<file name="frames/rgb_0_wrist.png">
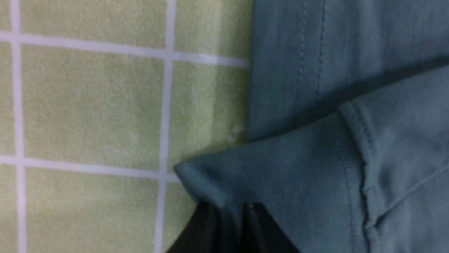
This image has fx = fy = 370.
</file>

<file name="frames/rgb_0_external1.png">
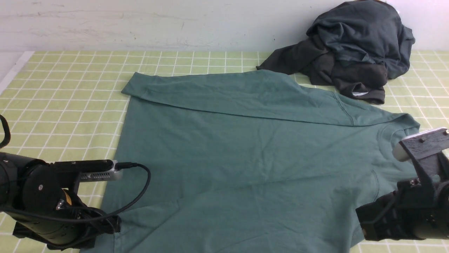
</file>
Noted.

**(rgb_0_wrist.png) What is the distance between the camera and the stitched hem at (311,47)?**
~110 millimeters.

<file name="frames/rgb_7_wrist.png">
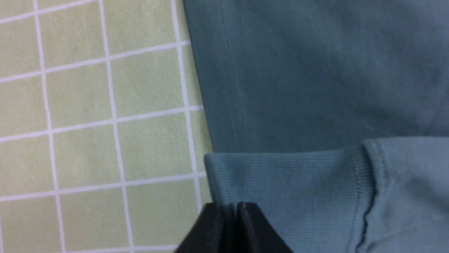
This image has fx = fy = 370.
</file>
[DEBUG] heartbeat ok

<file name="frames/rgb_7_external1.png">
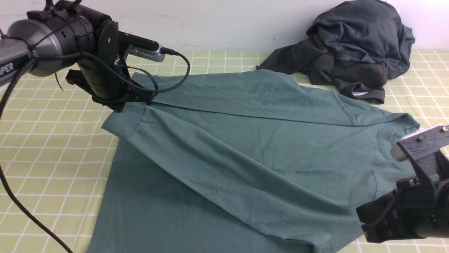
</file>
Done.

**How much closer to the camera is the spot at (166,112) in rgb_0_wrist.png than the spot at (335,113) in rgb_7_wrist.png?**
72 millimeters.

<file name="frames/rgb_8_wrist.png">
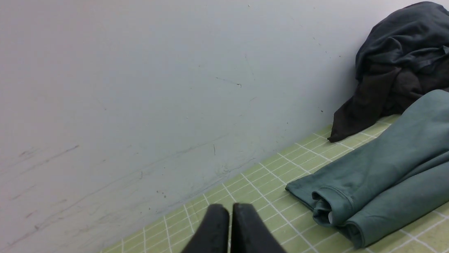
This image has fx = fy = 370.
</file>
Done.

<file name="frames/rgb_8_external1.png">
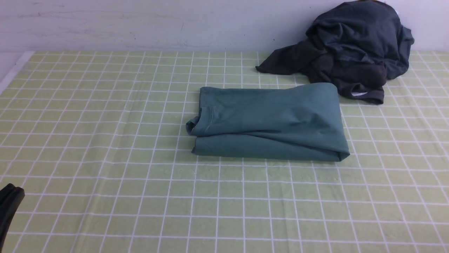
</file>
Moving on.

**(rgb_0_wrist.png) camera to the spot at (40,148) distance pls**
~117 millimeters.

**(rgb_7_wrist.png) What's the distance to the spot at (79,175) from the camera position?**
~234 millimeters.

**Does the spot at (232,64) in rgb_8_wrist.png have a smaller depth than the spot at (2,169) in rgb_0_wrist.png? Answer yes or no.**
No.

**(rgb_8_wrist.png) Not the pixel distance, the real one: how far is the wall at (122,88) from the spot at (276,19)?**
~323 millimeters.

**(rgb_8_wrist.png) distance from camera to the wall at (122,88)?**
~665 millimeters.

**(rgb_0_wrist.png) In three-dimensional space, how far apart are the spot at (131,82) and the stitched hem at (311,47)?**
~55 millimeters.

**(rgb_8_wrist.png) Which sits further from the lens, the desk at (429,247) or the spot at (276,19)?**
The spot at (276,19).

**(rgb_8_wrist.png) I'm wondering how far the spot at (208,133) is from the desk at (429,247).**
~443 millimeters.

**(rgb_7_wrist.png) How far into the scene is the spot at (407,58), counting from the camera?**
~183 millimeters.

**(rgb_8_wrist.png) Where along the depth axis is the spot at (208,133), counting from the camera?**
~745 millimeters.

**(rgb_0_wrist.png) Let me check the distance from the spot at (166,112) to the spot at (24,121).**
~45 millimeters.

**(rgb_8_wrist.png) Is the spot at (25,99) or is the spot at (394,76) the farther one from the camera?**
The spot at (394,76).

